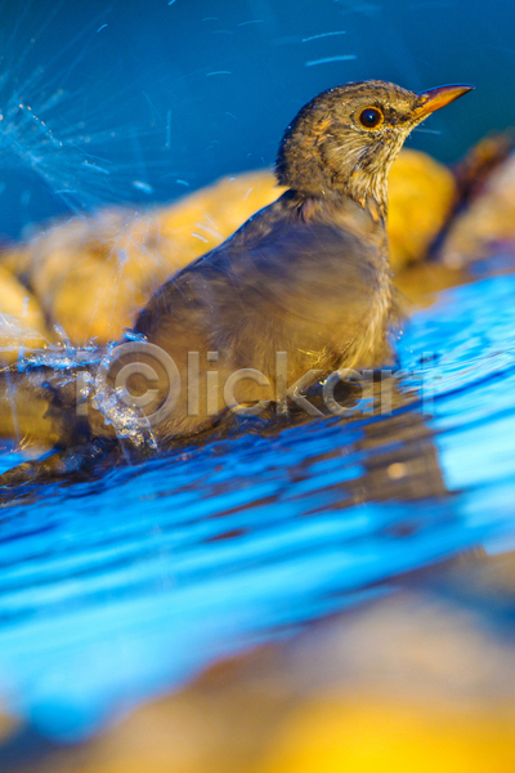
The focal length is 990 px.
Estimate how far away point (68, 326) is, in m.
0.317
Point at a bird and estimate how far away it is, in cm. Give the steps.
Pixel: (298, 263)
Edge pixels: (171, 438), (408, 90)
Apparent span = √((408 - 171)² + (438 - 90)²) = 421 px
Actual span ≈ 12.0 cm
Depth = focal length × actual span / apparent span = 990 × 12.0 / 421 = 28.2 cm
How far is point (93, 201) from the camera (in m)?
0.296
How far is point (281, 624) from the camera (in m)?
0.176
